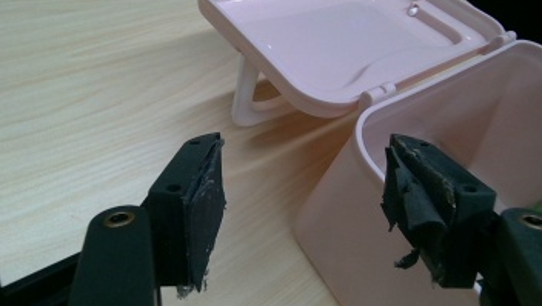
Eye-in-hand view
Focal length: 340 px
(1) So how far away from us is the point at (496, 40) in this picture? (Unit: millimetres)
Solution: 240 mm
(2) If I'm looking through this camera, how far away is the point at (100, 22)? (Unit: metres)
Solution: 0.334 m
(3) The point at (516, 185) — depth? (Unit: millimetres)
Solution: 304 mm
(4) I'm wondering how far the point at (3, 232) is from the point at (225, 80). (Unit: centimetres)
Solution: 20.9 cm
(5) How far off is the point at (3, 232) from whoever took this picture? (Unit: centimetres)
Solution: 21.6 cm
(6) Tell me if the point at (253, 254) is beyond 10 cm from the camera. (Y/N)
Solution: Y
